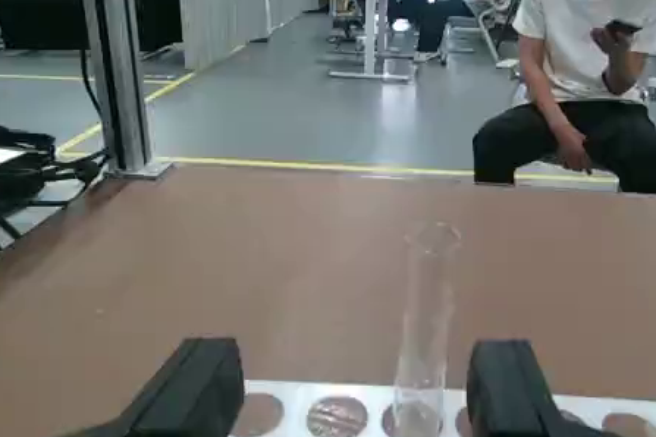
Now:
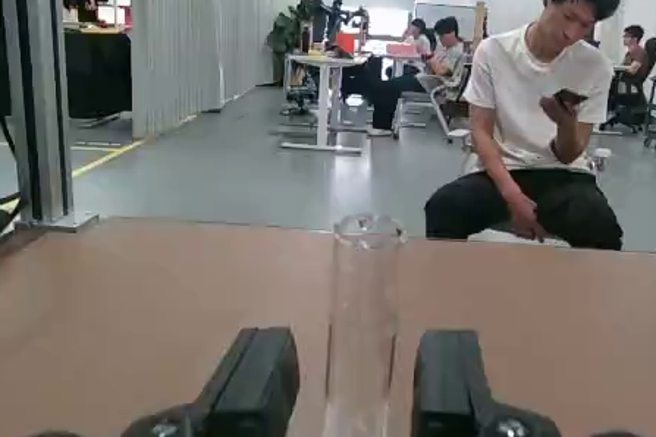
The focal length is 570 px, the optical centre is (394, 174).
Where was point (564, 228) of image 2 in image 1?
[613, 159]
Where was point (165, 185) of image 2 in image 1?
[219, 117]
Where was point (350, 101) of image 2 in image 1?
[396, 27]
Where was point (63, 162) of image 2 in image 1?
[140, 116]
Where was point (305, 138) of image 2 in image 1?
[353, 66]
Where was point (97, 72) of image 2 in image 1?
[147, 4]
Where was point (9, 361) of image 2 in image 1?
[120, 299]
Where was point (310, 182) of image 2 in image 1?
[358, 112]
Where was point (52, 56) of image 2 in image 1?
[124, 19]
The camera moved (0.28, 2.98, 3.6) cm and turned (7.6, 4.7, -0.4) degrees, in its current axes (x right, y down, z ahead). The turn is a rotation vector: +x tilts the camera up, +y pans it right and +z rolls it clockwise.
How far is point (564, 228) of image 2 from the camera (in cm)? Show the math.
In image 1: (613, 159)
Lens distortion: small
Corrected for the turn = (613, 159) rotated by (-7.6, -4.7, 0.4) degrees = (562, 236)
Shift in y = 236 - 228 = 8 px, too small to triangulate
Depth by eye ≈ 155.6 cm
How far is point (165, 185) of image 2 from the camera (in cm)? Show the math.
In image 1: (219, 117)
Lens distortion: small
Corrected for the turn = (219, 117) rotated by (-7.6, -4.7, 0.4) degrees = (167, 191)
Shift in y = 191 - 185 = 6 px, too small to triangulate
Depth by eye ≈ 334.1 cm
